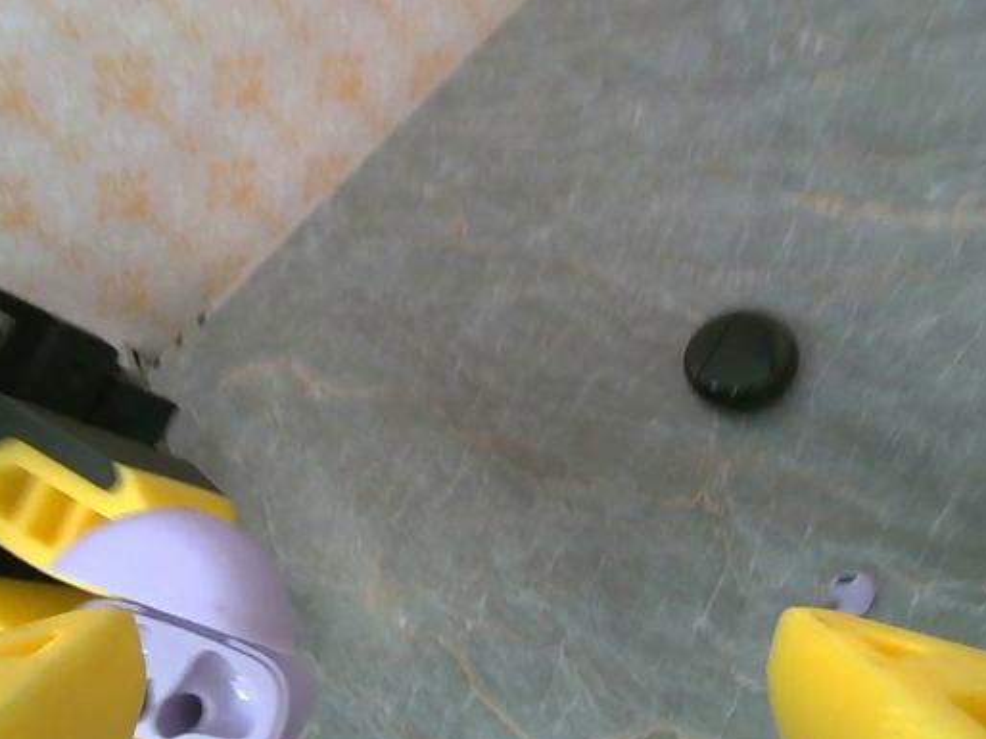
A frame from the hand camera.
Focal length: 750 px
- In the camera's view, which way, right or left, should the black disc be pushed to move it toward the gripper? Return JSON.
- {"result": "left"}
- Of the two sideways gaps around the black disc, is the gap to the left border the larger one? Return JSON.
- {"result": "yes"}
